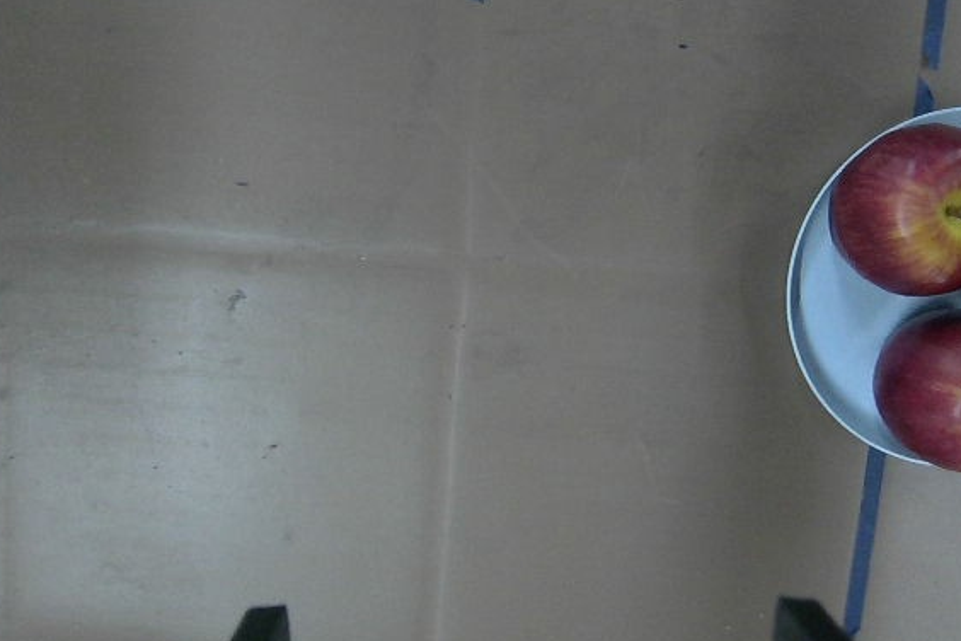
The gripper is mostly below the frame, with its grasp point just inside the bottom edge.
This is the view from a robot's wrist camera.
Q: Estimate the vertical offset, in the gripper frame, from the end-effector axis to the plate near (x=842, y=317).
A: 42 mm up.
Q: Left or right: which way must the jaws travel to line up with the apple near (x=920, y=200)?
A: Right.
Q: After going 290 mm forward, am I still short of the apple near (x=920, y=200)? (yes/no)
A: no
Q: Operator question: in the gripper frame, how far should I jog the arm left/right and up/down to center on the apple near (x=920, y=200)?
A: 180 mm to the right, then 98 mm up.
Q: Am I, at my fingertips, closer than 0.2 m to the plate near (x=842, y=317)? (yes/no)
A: no
